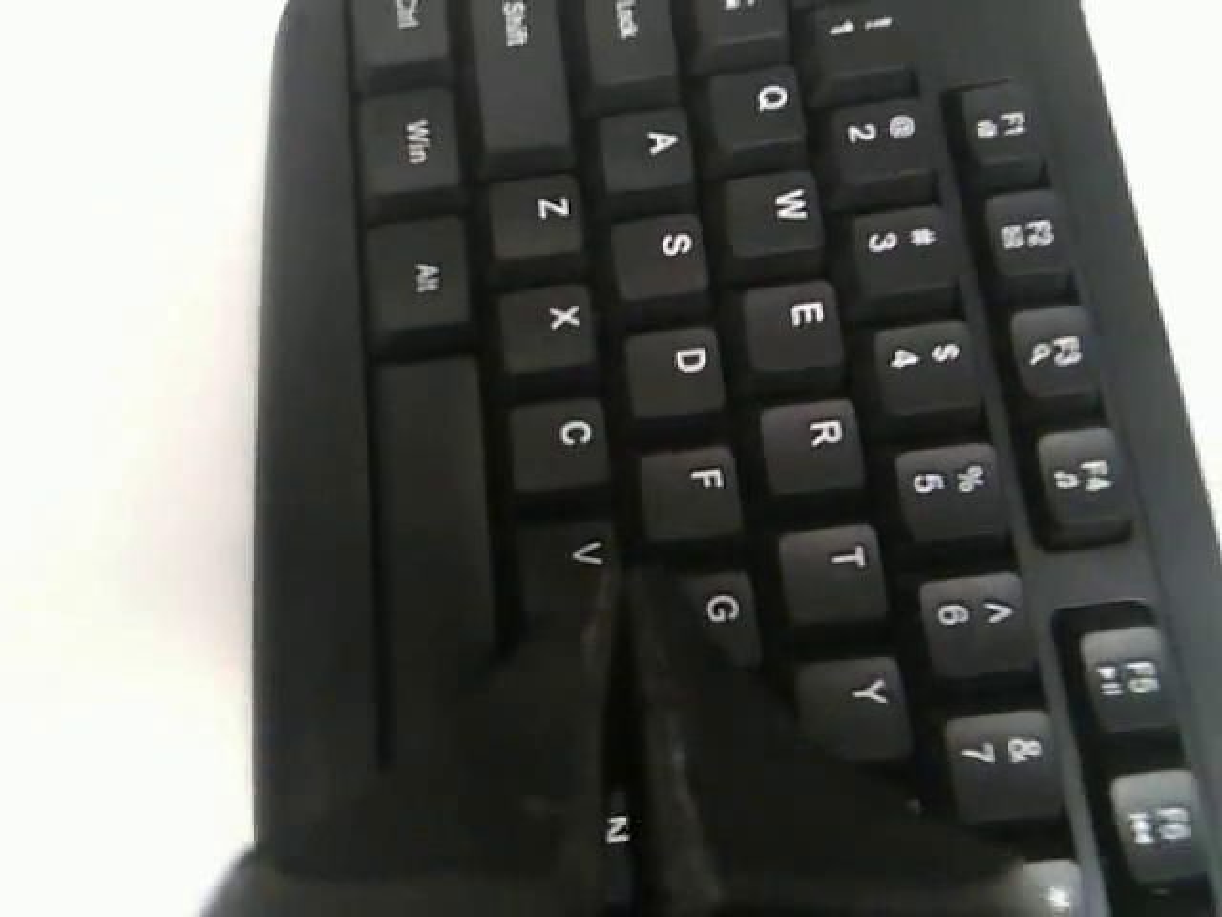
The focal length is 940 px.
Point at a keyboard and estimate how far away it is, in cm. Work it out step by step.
Position in the image: (757, 297)
Endpoints: (258, 457), (1194, 457)
Apparent span = 1194 - 258 = 936 px
Physical span ≈ 14.5 cm
Distance = focal length * physical span / apparent span = 940 * 14.5 / 936 = 14.6 cm
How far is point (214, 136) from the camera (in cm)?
17.9
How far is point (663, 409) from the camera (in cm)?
14.5
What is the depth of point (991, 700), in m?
0.135
